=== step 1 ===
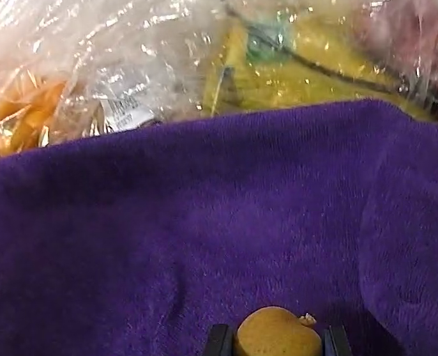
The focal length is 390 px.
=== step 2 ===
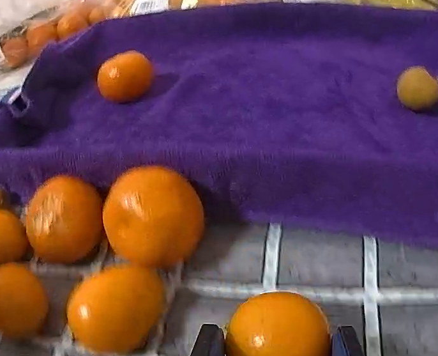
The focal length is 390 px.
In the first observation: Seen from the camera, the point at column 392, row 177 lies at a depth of 5.4 in.
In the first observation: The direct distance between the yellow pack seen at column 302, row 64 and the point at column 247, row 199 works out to 3.0 in.
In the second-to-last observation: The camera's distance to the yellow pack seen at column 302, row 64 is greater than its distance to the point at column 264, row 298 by 1.9 in.
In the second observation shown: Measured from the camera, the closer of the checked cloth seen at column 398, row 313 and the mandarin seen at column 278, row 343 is the mandarin.
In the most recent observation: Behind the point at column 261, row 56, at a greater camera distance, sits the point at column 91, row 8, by 5.9 in.
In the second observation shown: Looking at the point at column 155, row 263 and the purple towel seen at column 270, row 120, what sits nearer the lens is the point at column 155, row 263.
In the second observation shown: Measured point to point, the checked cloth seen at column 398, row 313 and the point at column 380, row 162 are 2.4 in apart.
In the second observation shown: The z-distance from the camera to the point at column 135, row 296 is 5.4 in.
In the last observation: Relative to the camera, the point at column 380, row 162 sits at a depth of 5.8 in.
